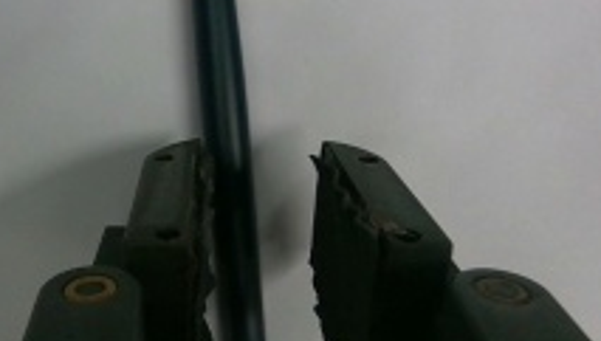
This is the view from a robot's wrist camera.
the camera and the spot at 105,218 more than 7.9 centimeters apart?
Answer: yes
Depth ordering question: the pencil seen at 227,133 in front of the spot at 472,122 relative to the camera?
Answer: yes
